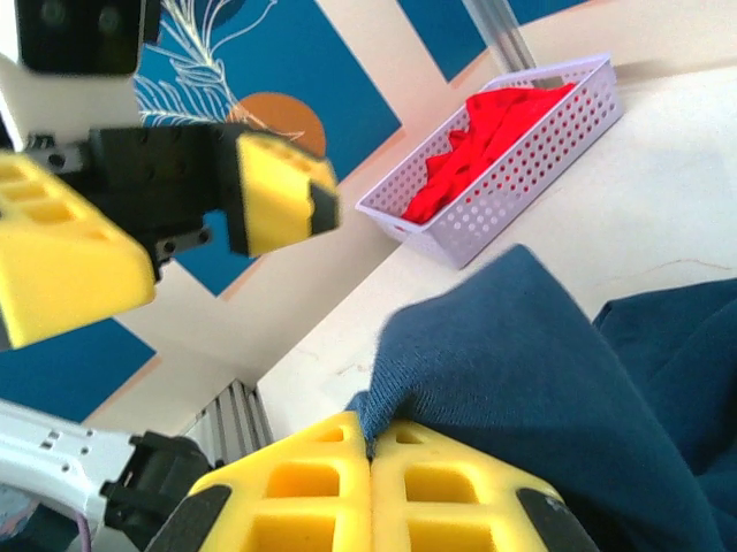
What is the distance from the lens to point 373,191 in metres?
0.747

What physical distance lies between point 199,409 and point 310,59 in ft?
1.913

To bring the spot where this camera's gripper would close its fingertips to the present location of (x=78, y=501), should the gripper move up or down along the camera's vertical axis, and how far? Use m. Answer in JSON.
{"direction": "down", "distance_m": 0.155}

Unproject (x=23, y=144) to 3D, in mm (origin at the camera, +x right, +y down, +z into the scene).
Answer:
(-129, -50, 169)

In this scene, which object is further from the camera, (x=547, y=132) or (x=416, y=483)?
(x=547, y=132)

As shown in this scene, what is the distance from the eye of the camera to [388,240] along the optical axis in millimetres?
795

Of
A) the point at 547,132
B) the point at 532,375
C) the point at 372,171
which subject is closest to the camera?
the point at 532,375

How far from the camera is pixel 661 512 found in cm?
10.0

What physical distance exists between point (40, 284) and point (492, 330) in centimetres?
10.9

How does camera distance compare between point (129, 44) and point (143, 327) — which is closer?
point (129, 44)

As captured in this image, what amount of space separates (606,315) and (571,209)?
215 millimetres

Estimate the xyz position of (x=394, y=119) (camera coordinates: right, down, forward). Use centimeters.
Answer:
(4.6, -25.9, 74.5)

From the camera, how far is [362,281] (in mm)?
795

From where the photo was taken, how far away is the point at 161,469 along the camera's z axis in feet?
1.312

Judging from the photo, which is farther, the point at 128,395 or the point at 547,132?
the point at 128,395

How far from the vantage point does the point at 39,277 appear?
0.357 ft

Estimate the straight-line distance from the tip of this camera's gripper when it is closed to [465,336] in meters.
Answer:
0.029

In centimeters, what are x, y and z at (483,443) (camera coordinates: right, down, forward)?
(2.3, 3.3, 8.8)

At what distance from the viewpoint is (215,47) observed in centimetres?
62.3

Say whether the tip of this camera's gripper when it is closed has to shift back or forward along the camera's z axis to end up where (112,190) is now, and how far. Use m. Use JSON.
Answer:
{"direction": "forward", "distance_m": 0.084}

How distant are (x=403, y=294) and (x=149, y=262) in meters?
0.514

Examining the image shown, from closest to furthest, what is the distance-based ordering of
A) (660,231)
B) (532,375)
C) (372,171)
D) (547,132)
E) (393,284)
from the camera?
(532,375)
(660,231)
(547,132)
(393,284)
(372,171)

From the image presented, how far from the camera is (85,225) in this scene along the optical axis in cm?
11.6

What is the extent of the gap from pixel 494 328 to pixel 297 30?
0.678 meters

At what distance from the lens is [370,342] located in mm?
588

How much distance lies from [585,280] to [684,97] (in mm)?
299

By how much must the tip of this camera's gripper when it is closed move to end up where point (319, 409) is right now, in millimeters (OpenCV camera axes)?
(-58, 129, 455)
